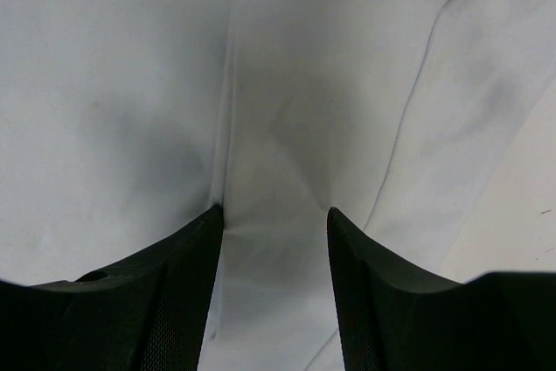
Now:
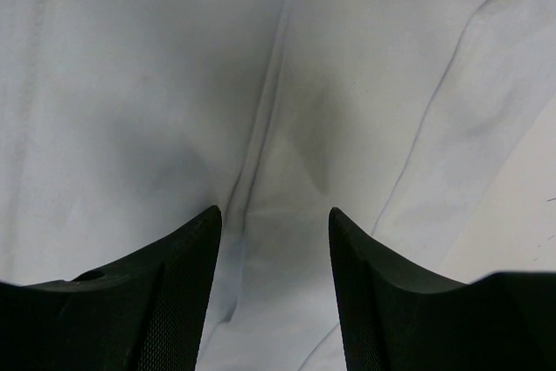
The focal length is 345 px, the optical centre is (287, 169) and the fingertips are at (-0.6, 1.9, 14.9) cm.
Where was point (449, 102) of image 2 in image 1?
[427, 106]
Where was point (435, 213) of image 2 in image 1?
[425, 221]
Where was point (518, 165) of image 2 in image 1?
[512, 169]
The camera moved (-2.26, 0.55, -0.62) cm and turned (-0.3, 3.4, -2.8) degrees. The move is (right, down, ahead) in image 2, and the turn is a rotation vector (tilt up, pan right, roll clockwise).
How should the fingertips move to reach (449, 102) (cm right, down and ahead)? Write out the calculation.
In image 1: (427, 106)
Lens distortion: small
Without the rotation = (427, 106) rotated by (0.3, -3.4, 2.8) degrees = (407, 112)
Shift in x = 407 - 449 = -42 px
Pixels from centre = 407 - 287 = 120 px
Depth = (focal length · move right - pixels from centre · move ahead) / shift = (345 · (-2.26) - 120 · (-0.62)) / (-42) = (-779.7 - (-74.4)) / (-42) = -705.3 / (-42) = 16.8 cm
Right of the camera = (x - centre x) · depth / focal length = (449 - 287) · 16.8 / 345 = 7.9 cm
Down from the camera = (y - centre y) · depth / focal length = (102 - 169) · 16.8 / 345 = -3.3 cm
Offset = (right, down, depth) - fingertips = (7.9, -3.3, 16.8) - (-0.6, 1.9, 14.9) = (8.5, -5.2, 1.9) cm
Between the fingers? no
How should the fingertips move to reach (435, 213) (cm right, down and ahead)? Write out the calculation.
In image 1: (425, 221)
Lens distortion: small
Without the rotation = (425, 221) rotated by (0.3, -3.4, 2.8) degrees = (399, 224)
Shift in x = 399 - 435 = -36 px
Pixels from centre = 399 - 287 = 112 px
Depth = (focal length · move right - pixels from centre · move ahead) / shift = (345 · (-2.26) - 112 · (-0.62)) / (-36) = (-779.7 - (-69.44)) / (-36) = -710.26 / (-36) = 19.7 cm
Right of the camera = (x - centre x) · depth / focal length = (435 - 287) · 19.7 / 345 = 8.5 cm
Down from the camera = (y - centre y) · depth / focal length = (213 - 169) · 19.7 / 345 = 2.5 cm
Offset = (right, down, depth) - fingertips = (8.5, 2.5, 19.7) - (-0.6, 1.9, 14.9) = (9.1, 0.6, 4.8) cm
Between the fingers? no
